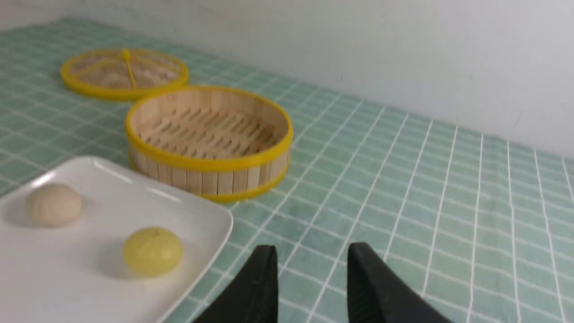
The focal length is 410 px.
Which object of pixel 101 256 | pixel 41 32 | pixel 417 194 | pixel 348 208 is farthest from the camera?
pixel 41 32

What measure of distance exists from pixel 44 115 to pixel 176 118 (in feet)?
0.693

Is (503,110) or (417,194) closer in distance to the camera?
(417,194)

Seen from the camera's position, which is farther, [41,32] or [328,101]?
[41,32]

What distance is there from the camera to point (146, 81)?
2.386 ft

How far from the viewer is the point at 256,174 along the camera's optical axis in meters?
0.511

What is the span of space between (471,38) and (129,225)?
2.044ft

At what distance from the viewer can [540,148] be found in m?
0.758

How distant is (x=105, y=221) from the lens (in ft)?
1.488

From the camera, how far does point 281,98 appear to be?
795mm

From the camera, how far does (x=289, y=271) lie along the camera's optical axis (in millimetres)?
436

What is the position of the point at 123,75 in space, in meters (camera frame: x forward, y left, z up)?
(0.730, 0.308, 0.167)

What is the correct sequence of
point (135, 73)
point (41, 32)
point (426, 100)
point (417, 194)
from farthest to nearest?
point (41, 32), point (426, 100), point (135, 73), point (417, 194)

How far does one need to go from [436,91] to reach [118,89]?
22.92 inches

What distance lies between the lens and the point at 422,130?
29.87 inches

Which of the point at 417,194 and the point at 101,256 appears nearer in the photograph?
the point at 101,256

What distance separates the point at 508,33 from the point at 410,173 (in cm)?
29.8

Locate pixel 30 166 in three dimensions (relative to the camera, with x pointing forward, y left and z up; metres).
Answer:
(0.531, 0.344, 0.003)

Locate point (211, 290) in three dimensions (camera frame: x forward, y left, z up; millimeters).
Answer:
(402, 83, -120)

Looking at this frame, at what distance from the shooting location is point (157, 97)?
0.603 m

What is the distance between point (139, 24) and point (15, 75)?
0.322 metres

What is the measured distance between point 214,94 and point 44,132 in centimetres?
25.2

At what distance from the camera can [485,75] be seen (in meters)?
0.731
